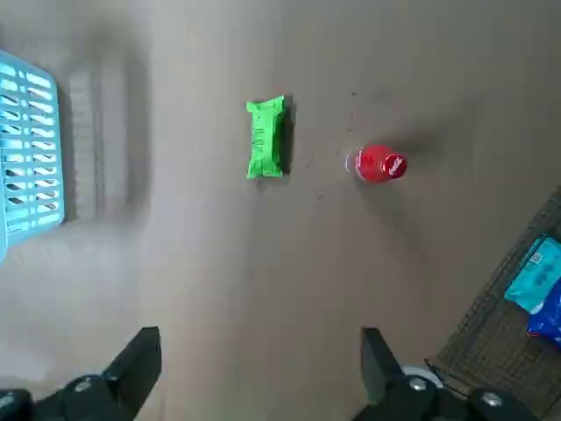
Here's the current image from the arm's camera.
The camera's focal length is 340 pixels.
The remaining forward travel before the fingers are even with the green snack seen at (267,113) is 15 in.
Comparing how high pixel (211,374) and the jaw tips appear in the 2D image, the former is lower.
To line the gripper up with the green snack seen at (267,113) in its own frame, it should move 1 in left and 6 in up.
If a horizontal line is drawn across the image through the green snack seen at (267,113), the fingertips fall below it.
